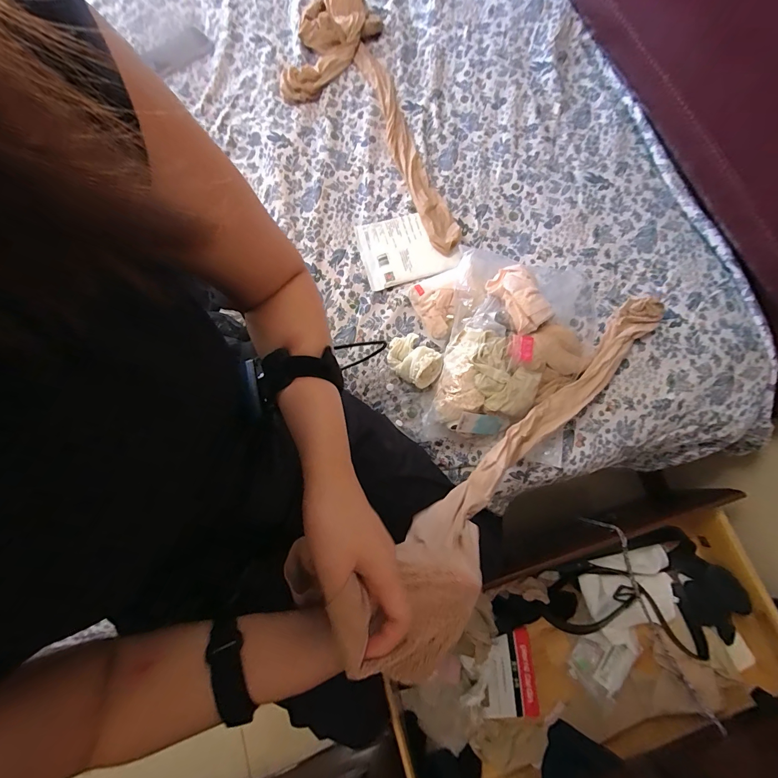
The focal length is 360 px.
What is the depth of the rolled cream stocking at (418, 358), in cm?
56.6
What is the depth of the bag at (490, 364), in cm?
54.3
